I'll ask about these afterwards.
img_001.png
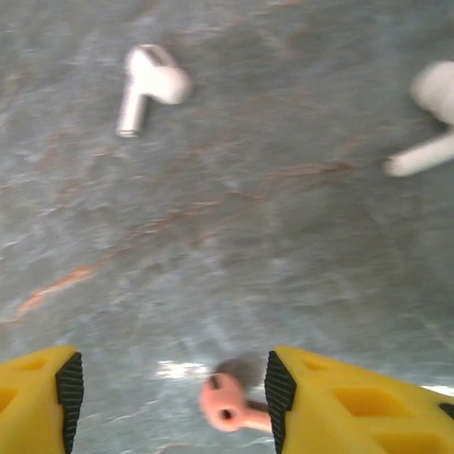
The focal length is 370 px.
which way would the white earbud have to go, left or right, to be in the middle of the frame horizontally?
Right.

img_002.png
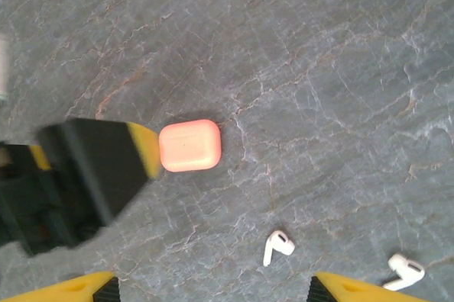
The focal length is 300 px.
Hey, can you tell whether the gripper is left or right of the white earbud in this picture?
Left.

